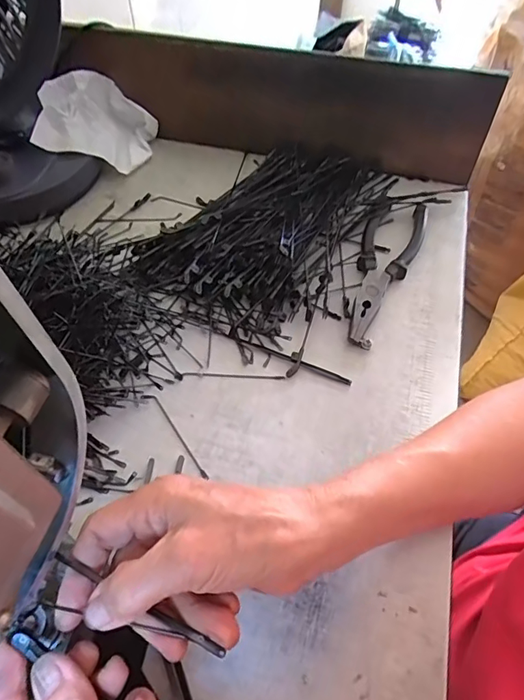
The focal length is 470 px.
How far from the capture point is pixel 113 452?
1.127 ft

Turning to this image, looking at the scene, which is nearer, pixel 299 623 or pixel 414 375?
pixel 299 623

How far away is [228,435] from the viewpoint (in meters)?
0.35

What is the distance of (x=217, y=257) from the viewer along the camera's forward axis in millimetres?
424

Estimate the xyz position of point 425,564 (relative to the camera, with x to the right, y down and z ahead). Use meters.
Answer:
(0.104, 0.137, 0.302)

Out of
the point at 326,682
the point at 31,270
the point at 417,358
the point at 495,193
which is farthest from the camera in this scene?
the point at 495,193

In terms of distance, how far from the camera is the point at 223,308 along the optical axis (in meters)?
0.42

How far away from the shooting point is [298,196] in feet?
1.52

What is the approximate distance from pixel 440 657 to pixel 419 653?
0.01 meters

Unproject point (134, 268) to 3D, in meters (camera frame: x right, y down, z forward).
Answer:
(-0.117, -0.075, 0.434)

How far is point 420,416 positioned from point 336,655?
6.82 inches

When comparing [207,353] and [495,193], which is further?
[495,193]

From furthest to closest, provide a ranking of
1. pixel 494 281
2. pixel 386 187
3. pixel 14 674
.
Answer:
pixel 494 281 > pixel 386 187 > pixel 14 674

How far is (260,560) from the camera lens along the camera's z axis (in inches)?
8.25

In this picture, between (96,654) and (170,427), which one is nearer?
(96,654)

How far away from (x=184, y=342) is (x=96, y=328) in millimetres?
73

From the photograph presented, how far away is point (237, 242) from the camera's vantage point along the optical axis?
0.43m

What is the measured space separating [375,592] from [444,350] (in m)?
0.20

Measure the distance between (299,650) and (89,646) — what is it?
120 millimetres

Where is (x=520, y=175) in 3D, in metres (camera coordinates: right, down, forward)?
(0.533, -0.359, 0.975)

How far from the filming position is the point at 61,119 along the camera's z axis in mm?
499

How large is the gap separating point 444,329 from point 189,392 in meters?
0.22

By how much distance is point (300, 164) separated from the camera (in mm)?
518
